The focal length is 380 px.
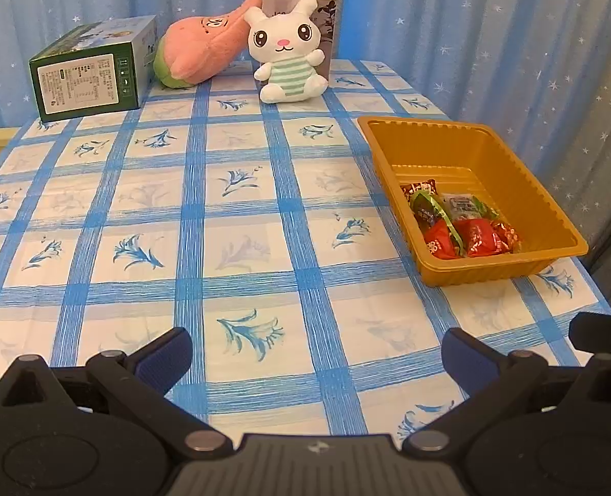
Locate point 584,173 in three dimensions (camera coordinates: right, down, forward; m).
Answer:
(0.965, -0.255, 1.056)

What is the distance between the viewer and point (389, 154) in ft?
1.713

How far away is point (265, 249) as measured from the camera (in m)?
0.406

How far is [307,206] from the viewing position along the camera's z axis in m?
0.459

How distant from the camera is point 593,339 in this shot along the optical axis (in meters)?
0.142

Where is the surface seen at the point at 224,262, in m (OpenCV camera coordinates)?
(-0.083, 0.015, 0.389)

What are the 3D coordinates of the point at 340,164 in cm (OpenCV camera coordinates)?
(4.8, -11.6, 52.4)

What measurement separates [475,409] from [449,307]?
318 mm

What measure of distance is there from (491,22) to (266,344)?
0.897 meters

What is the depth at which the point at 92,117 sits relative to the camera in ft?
1.914

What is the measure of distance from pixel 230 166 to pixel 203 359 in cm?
28.3

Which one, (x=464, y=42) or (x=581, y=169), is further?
(x=581, y=169)

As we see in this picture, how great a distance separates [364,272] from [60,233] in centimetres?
35.7

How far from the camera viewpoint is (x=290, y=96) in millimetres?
627

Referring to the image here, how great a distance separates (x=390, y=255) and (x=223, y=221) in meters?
0.190

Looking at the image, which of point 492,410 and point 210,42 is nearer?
point 492,410

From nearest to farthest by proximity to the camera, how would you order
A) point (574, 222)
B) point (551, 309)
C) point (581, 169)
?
point (551, 309) → point (581, 169) → point (574, 222)

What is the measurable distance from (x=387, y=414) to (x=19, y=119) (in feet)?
4.691

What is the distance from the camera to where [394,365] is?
0.317m

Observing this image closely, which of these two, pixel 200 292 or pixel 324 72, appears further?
pixel 324 72

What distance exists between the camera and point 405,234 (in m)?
0.393

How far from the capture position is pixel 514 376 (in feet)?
0.255

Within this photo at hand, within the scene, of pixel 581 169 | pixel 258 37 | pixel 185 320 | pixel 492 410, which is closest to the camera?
pixel 492 410
